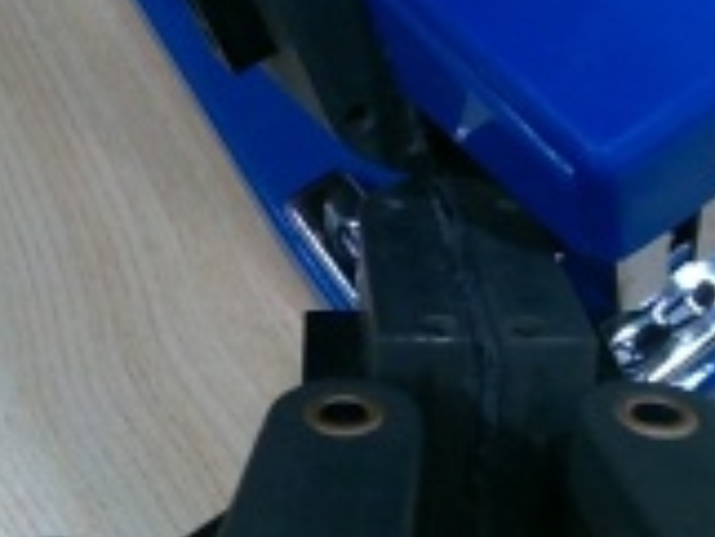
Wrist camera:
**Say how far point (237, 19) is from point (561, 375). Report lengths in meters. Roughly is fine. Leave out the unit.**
0.05

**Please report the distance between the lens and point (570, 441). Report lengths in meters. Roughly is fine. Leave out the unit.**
0.07

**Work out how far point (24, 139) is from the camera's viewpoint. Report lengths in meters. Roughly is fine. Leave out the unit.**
0.16

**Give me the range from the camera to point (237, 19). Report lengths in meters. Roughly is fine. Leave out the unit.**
0.10

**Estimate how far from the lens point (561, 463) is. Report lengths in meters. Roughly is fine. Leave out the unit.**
0.07

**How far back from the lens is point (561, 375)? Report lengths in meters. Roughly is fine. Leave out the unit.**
0.07

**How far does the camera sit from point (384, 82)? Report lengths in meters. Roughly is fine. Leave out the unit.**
0.10

